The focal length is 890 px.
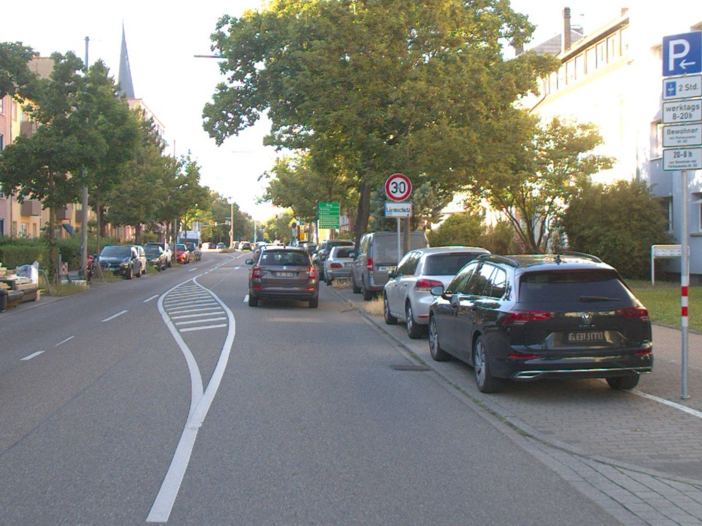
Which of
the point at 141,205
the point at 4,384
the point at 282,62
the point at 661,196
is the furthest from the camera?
the point at 141,205

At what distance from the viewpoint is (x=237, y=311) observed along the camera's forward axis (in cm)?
2006

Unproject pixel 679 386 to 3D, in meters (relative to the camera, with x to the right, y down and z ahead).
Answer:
(3.60, 1.29, 10.10)

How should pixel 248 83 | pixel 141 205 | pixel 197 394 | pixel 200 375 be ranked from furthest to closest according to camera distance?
pixel 141 205 > pixel 248 83 > pixel 200 375 > pixel 197 394

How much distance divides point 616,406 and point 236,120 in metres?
21.8

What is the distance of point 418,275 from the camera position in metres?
15.3

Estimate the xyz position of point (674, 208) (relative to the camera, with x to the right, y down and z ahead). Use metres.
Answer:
(11.69, -1.88, 33.10)

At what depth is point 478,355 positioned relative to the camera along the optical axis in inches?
410

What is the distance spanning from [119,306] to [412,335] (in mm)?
9747

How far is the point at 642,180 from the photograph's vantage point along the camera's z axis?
3281 centimetres

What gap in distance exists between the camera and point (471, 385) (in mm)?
10444

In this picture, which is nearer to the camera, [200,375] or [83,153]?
[200,375]

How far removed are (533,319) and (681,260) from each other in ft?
83.1

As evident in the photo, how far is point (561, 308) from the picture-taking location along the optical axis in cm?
921

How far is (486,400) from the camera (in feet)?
30.9

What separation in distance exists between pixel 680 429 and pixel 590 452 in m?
1.16

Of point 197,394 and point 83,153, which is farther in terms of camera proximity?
point 83,153

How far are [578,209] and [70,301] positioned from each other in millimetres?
18627

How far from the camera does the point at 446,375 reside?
11434 mm

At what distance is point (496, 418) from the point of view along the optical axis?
835 centimetres

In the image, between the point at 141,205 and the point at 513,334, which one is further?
the point at 141,205

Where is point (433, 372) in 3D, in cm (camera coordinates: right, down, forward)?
(106, 134, 1166)

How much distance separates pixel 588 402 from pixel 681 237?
995 inches
